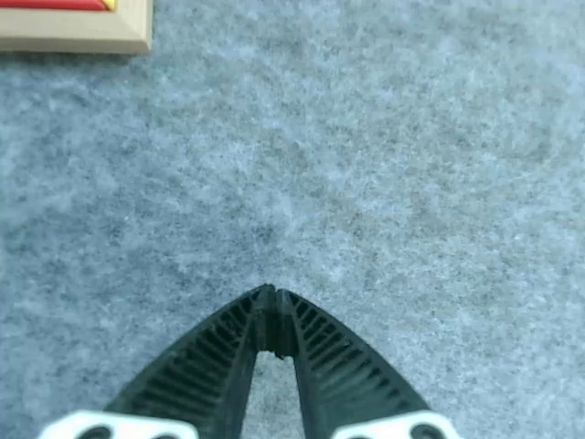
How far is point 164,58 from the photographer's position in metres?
0.139

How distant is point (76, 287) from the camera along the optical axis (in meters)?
0.127

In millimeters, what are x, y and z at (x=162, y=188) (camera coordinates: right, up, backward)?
(-45, 10, -134)

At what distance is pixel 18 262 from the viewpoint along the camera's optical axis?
12.6 centimetres

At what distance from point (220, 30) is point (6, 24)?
0.066 meters

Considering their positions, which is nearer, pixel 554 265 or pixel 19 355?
pixel 19 355

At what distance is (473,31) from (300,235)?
0.097 meters

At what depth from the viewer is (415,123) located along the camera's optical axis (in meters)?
0.144

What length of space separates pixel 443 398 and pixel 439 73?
0.111 metres

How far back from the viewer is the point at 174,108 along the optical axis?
137 mm

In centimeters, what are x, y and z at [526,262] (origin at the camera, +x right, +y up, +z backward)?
(7.7, -1.4, -14.2)

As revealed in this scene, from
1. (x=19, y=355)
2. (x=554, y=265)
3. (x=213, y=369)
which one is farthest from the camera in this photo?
(x=554, y=265)

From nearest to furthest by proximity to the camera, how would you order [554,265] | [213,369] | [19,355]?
[213,369]
[19,355]
[554,265]

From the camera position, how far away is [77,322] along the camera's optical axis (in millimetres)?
126

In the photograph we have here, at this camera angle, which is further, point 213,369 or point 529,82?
point 529,82

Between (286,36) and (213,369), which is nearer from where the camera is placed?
(213,369)

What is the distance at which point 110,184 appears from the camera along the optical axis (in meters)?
0.132

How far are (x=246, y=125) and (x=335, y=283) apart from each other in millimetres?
60

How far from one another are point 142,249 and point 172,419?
0.217ft

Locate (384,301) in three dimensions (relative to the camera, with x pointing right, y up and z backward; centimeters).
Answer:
(2.7, -2.7, -13.7)

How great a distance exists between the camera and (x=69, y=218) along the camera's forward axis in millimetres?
130

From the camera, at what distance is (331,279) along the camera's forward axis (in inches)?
5.34

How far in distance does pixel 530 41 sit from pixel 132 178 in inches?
5.87
